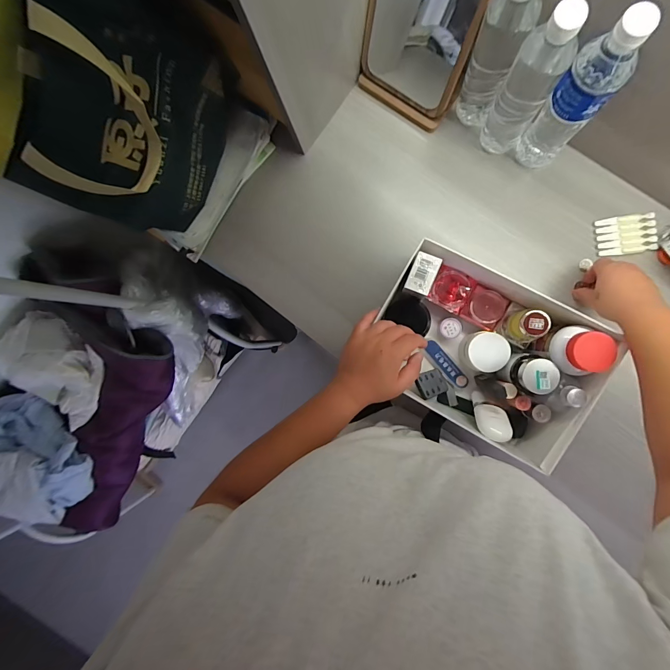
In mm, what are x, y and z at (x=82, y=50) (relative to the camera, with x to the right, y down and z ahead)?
(-264, -297, 348)

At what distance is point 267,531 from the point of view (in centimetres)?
24.7

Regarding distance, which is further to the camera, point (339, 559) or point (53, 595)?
point (53, 595)

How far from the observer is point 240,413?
1.608 metres

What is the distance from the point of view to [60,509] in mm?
900

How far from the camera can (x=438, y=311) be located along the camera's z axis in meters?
0.555

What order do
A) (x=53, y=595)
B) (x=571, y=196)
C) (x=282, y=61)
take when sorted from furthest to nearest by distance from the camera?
(x=53, y=595), (x=571, y=196), (x=282, y=61)

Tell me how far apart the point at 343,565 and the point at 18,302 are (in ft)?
3.242

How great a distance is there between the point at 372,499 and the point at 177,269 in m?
0.804

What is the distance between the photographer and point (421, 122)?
55.8cm

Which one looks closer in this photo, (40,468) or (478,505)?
(478,505)

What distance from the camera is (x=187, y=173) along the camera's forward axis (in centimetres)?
53.3

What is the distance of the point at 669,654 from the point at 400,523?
0.152m

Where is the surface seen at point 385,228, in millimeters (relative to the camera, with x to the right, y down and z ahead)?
(89, -188, 586)

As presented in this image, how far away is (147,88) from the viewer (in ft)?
1.520

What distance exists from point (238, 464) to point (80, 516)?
873mm

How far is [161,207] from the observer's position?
53.0cm

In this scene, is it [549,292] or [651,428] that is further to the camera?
[549,292]

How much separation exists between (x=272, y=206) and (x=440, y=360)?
0.401 m

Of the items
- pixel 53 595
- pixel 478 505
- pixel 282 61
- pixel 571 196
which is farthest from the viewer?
pixel 53 595

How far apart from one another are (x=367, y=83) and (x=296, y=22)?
0.680 feet

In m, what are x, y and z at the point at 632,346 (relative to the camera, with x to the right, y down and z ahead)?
(0.358, 0.013, 0.402)

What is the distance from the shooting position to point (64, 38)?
1.090 ft
